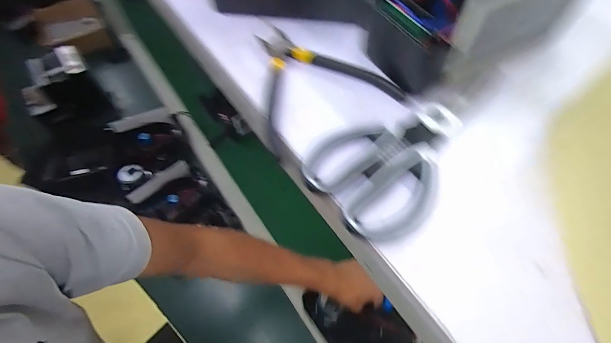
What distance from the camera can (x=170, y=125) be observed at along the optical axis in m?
0.86

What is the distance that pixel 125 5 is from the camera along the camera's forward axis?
1108mm

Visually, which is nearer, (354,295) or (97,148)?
(354,295)

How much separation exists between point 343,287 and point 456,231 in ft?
1.08

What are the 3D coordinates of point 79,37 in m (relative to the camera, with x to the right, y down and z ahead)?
(-0.780, -0.462, 1.111)

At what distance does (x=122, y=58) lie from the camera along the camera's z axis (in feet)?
3.42

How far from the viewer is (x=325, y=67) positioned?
28.9cm

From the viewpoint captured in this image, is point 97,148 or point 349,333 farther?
point 97,148

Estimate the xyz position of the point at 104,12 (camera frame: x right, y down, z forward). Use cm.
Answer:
(-74.6, -59.1, 119.0)

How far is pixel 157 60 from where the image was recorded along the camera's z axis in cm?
102.9

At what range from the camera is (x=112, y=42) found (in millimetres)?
1121

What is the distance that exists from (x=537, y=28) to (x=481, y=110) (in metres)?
0.07

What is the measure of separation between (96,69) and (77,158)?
0.46 meters

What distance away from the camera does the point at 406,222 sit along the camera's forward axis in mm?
209

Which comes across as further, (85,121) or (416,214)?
(85,121)

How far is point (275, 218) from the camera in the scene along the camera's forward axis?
906 millimetres

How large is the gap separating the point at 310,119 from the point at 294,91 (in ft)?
0.10

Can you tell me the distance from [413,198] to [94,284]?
29.0 centimetres

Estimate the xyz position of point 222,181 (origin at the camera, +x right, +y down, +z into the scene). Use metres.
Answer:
(-0.211, 0.026, 0.820)

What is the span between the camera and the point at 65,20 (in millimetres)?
1151

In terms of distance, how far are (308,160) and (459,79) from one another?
0.438 feet

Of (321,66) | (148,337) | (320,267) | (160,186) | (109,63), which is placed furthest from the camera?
(109,63)

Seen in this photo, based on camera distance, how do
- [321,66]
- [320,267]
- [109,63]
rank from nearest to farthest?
[321,66]
[320,267]
[109,63]
